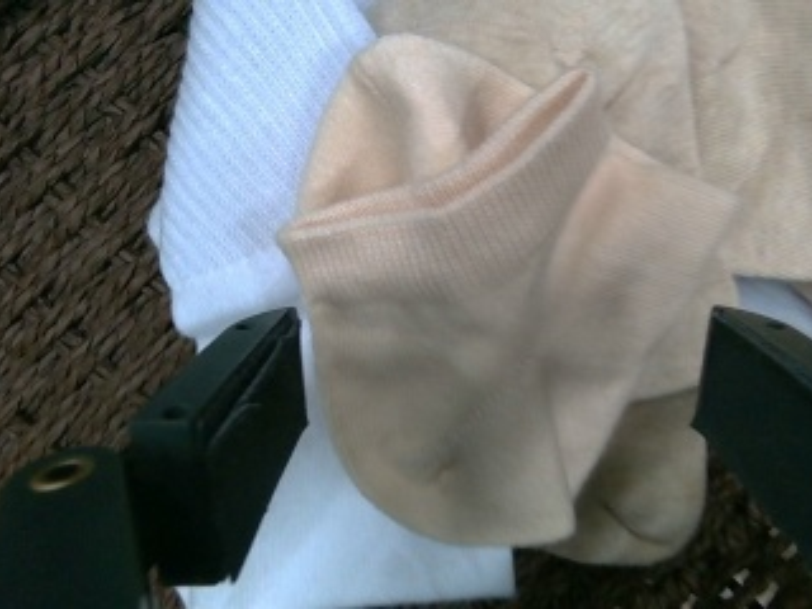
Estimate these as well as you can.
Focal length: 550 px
Q: Would you mind estimating how wide the beige sock near (498, 285) is?
A: about 0.083 metres
Q: In this picture, how far from the camera is the beige sock near (498, 285)?
A: about 0.098 metres
